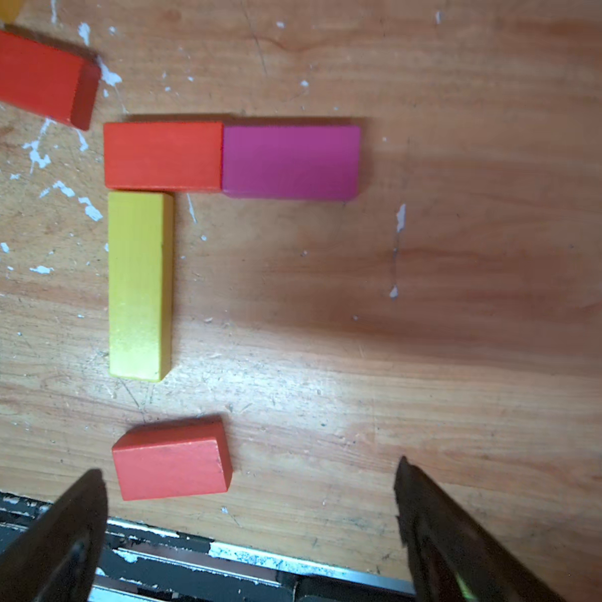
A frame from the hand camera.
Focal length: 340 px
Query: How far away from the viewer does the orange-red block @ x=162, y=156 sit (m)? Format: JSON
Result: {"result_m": 0.158}
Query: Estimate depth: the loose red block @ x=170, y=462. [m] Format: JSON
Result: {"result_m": 0.179}
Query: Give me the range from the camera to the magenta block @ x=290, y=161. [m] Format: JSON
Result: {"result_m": 0.150}
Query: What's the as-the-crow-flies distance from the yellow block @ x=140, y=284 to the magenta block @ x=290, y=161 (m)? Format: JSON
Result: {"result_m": 0.091}
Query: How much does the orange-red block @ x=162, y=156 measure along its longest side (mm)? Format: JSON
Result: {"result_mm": 58}
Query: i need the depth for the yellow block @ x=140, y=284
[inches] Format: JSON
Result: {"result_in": 6.6}
